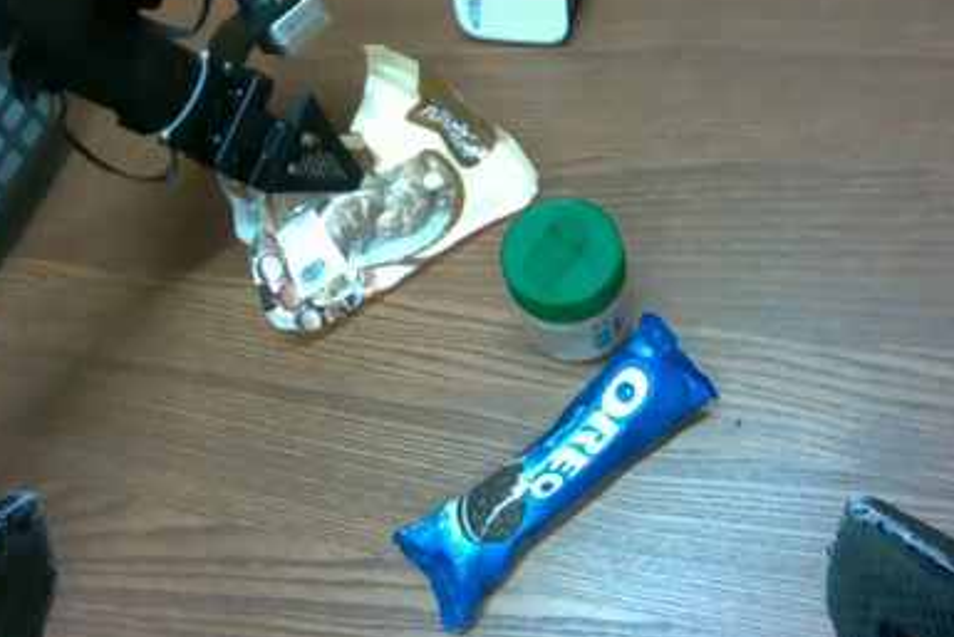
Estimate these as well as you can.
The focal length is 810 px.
Prompt: how far ahead of the gripper tips is the blue cookie packet seen at (650, 387) along its axis
Response: 11.2 inches

Prompt: Whether the blue cookie packet seen at (650, 387) is to the gripper's right.
Response: Yes

